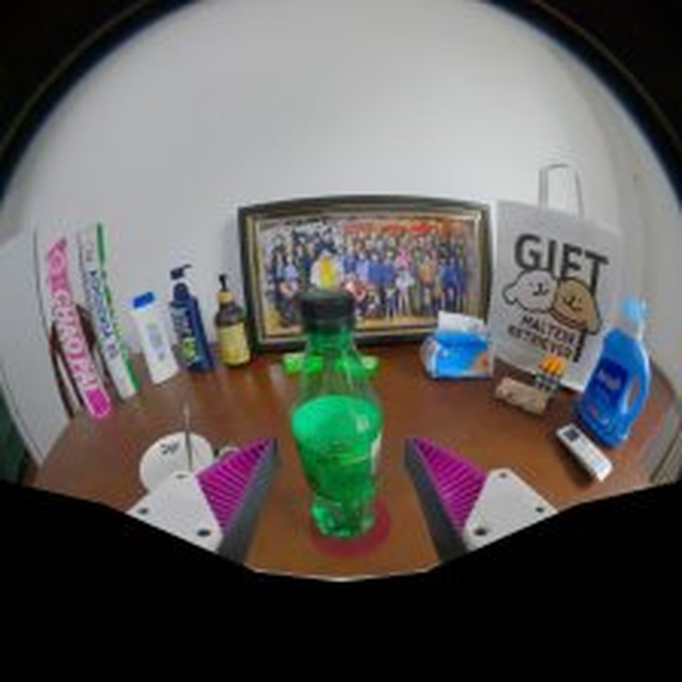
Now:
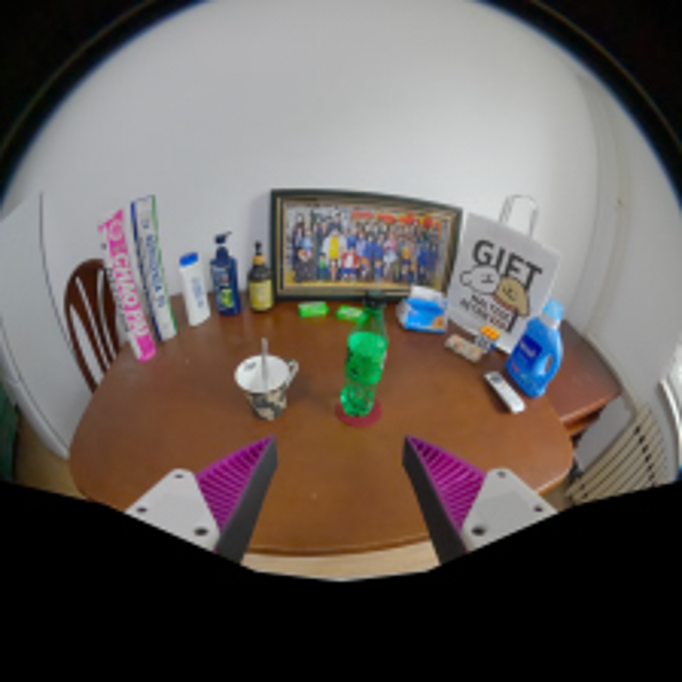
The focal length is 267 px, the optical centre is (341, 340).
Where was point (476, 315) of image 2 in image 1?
[531, 344]
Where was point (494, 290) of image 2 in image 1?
[552, 304]
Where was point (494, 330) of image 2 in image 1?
[559, 361]
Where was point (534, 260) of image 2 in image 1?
[594, 247]
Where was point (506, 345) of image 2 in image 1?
[576, 380]
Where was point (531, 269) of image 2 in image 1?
[594, 261]
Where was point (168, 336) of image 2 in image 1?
[128, 394]
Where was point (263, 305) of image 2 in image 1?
[237, 358]
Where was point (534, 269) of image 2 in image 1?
[597, 260]
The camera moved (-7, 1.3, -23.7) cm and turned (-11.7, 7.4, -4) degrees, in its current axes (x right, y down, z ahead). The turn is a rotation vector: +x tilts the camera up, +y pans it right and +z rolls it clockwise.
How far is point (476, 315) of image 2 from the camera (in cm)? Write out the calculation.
Match in image 1: (531, 344)
Lens distortion: too large to triangulate
Depth ≈ 73.5 cm
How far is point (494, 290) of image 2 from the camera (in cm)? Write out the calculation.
Match in image 1: (552, 304)
Lens distortion: too large to triangulate
Depth ≈ 66.5 cm
